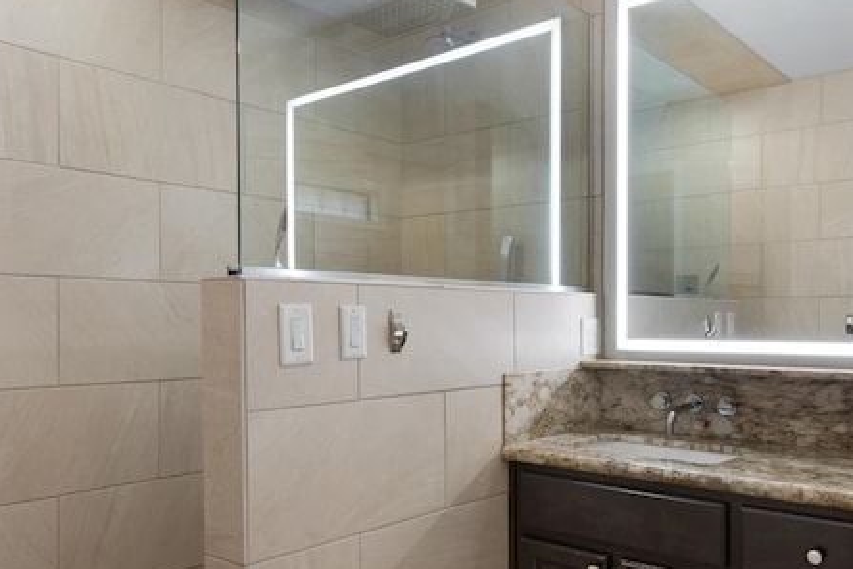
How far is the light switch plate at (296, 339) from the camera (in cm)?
163.8
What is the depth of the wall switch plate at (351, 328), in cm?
176.9
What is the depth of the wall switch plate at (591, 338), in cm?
257.0
